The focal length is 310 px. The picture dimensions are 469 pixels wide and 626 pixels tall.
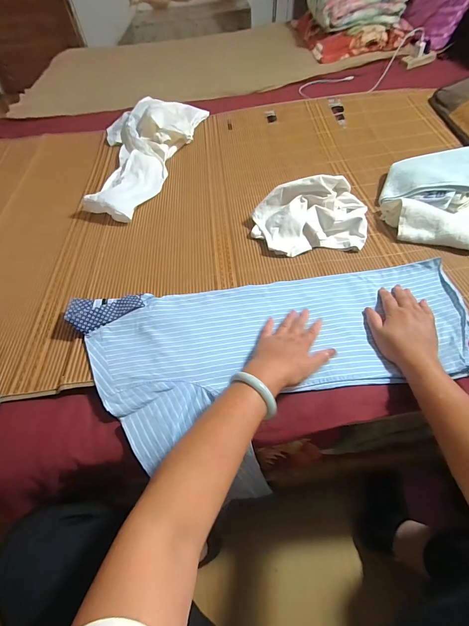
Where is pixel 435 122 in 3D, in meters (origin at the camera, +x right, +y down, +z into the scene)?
(0.633, -0.597, 0.974)

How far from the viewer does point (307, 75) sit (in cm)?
135.2

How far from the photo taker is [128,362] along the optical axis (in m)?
0.53

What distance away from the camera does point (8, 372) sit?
52.5cm

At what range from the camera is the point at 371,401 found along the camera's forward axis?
1.549 ft

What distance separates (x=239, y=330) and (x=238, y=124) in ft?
2.76

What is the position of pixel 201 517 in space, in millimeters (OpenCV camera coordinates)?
(-32, 198, 300)

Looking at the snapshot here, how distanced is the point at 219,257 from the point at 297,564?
0.70 metres

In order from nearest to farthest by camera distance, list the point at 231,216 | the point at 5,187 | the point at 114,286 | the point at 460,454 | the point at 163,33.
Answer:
the point at 460,454 < the point at 114,286 < the point at 231,216 < the point at 5,187 < the point at 163,33

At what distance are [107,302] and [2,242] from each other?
380mm

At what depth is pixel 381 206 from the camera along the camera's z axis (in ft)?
2.46

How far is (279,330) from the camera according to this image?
21.06 inches

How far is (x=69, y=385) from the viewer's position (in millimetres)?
500

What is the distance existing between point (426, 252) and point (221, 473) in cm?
61.4

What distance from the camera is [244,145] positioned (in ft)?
3.31

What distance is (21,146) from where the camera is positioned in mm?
1010

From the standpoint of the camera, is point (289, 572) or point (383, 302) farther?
point (289, 572)

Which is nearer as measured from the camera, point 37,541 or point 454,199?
point 37,541

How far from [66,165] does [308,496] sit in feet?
3.82

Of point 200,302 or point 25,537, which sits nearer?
point 25,537

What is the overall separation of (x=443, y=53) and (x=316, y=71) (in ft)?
1.74

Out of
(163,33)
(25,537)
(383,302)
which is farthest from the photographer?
(163,33)

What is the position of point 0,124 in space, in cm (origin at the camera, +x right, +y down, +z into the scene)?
(-87.3, -70.4, 115.7)
